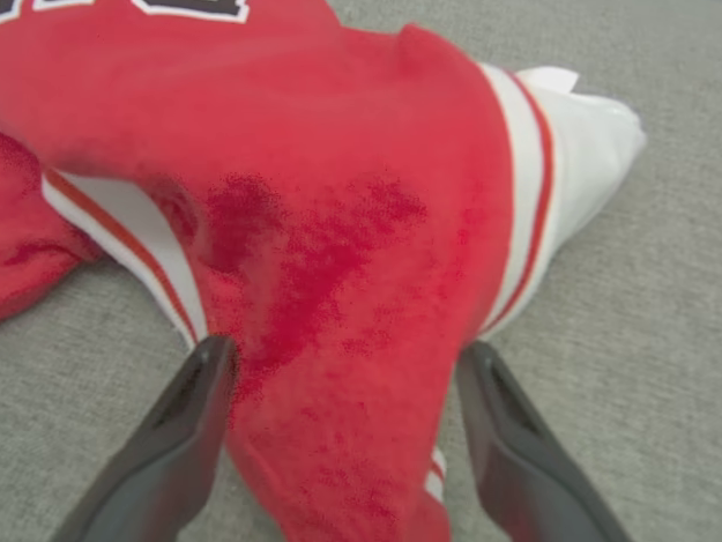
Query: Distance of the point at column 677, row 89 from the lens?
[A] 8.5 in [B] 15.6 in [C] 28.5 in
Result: A
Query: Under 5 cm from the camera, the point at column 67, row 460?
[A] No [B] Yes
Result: A
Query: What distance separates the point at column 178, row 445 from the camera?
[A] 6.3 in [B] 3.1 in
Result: B
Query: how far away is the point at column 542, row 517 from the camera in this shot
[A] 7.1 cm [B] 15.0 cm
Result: A
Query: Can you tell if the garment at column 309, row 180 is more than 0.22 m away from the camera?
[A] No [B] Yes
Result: A
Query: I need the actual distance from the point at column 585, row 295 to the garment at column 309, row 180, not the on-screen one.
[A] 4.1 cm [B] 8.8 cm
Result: B
